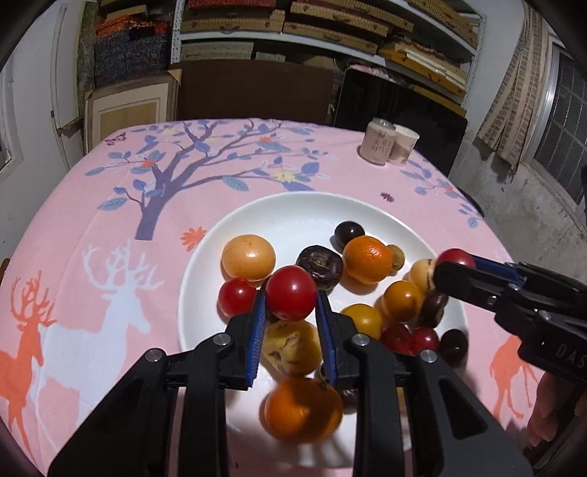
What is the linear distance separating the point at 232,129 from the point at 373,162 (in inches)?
12.25

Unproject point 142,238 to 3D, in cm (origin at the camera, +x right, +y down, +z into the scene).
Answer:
(-15.9, -0.4, 20.7)

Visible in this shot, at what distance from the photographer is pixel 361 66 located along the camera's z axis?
97.6 cm

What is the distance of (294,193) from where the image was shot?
0.239 meters

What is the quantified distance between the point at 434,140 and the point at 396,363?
1635 millimetres

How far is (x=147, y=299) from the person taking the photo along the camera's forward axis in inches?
6.50

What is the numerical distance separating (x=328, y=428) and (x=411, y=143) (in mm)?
517

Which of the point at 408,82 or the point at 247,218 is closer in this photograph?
the point at 247,218

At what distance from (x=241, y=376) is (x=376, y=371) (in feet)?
0.144

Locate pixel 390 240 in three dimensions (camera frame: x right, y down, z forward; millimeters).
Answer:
(117, -2, 243)

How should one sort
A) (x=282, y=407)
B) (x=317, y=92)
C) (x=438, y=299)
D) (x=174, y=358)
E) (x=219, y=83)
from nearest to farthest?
1. (x=174, y=358)
2. (x=282, y=407)
3. (x=438, y=299)
4. (x=219, y=83)
5. (x=317, y=92)

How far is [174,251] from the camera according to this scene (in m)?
0.205

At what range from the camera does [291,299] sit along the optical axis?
0.110m

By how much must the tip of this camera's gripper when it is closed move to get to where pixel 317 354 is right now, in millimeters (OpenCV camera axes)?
(17, 33, -6)

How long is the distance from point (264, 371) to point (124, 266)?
16.6 centimetres

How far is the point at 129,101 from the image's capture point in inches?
31.80

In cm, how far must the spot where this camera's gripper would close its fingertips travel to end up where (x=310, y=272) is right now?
5.5

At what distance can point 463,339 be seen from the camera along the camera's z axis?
0.435 feet

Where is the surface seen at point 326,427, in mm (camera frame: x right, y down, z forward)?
(20, 101, 91)

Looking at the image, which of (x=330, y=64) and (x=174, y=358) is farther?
(x=330, y=64)

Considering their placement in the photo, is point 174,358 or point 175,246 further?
point 175,246

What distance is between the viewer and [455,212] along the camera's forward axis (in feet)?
1.193

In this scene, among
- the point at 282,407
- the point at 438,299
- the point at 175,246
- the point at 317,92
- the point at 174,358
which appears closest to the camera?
the point at 174,358

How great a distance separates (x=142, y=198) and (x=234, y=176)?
5.39 inches

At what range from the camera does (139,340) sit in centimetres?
13.9

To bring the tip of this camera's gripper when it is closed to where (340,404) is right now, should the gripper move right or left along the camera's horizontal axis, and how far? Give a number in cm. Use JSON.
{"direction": "right", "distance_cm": 3.0}

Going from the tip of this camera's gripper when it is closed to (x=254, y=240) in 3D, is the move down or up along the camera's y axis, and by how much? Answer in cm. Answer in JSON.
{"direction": "up", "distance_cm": 3.6}
